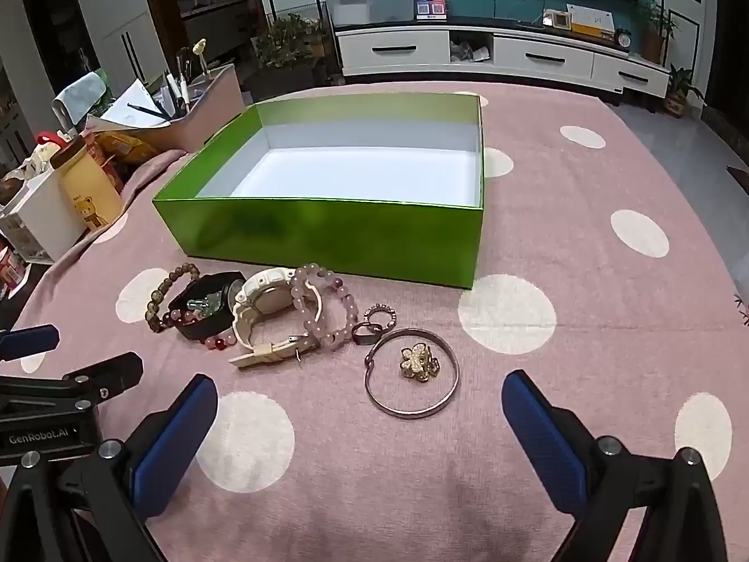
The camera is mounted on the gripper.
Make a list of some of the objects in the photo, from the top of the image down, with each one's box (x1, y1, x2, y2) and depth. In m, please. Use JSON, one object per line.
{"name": "potted plant", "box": [245, 13, 324, 101], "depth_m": 1.654}
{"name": "white tv cabinet", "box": [336, 19, 668, 97], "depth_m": 1.358}
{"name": "green cardboard box", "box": [154, 93, 483, 288], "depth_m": 0.335}
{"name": "brown bead bracelet", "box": [145, 263, 200, 333], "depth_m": 0.254}
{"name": "pink bead bracelet", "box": [290, 263, 358, 350], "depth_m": 0.238}
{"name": "white wristwatch", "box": [229, 267, 322, 368], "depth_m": 0.227}
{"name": "silver ring", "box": [352, 321, 385, 346], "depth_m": 0.228}
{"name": "gold flower brooch", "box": [400, 342, 440, 382], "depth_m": 0.198}

